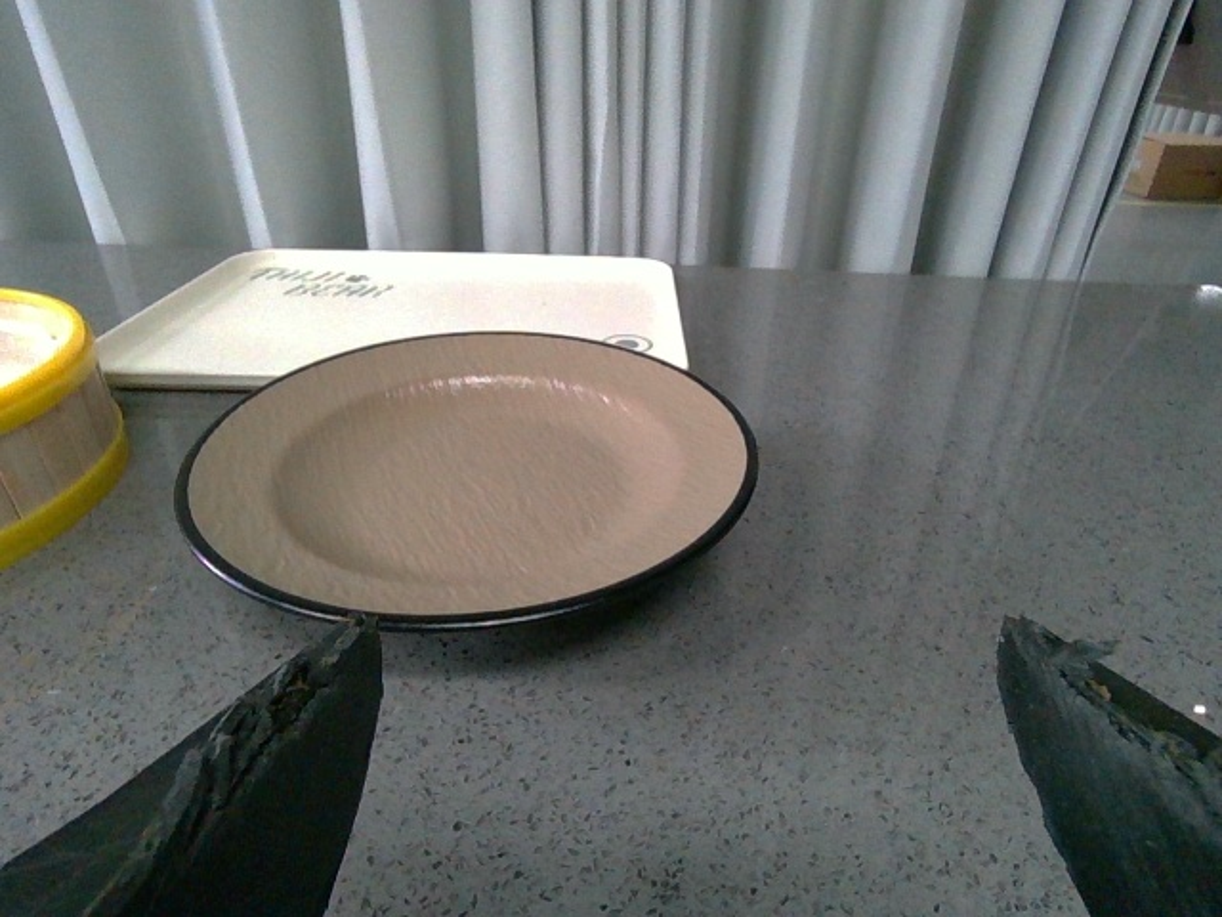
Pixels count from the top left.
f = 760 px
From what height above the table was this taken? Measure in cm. 19.4
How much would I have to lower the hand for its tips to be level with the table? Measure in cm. 12.4
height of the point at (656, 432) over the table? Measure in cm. 3.5
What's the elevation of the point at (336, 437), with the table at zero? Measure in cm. 3.6
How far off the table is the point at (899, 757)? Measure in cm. 0.0
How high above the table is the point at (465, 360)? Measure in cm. 4.6
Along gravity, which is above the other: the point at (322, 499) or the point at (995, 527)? point at (322, 499)
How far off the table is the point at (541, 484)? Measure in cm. 2.4
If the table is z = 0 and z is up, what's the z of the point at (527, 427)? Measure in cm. 2.7
